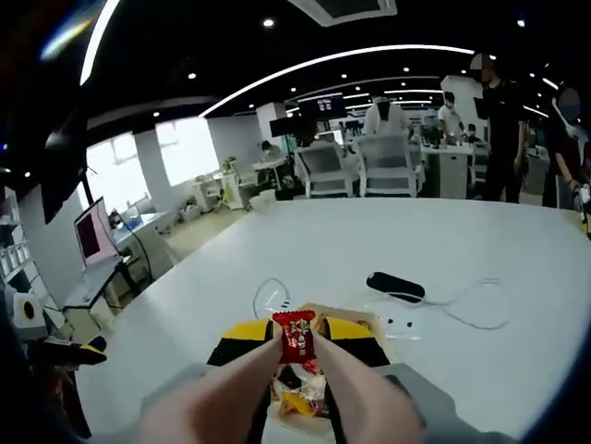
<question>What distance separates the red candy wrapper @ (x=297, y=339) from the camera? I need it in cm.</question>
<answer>around 10.4 cm</answer>
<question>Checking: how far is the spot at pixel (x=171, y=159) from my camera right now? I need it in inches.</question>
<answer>around 155.2 in</answer>
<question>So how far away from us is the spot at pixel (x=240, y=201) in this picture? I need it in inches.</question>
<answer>around 144.9 in</answer>
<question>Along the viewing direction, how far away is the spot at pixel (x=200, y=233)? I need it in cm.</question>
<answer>around 313.1 cm</answer>
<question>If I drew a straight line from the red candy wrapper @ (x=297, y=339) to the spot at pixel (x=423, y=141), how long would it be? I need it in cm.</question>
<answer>around 308.3 cm</answer>
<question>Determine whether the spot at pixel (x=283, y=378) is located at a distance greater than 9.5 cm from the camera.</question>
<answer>yes</answer>
